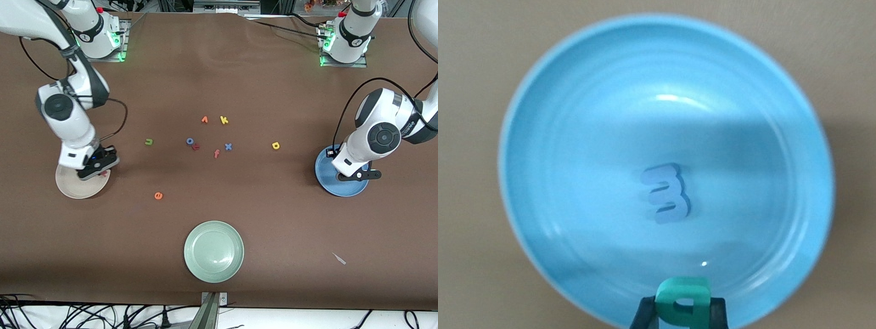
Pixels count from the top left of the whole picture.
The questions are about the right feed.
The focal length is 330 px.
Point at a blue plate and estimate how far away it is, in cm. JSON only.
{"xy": [547, 129], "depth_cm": 20.0}
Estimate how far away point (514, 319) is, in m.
0.271
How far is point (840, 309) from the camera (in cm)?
23.4
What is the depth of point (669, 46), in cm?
17.6
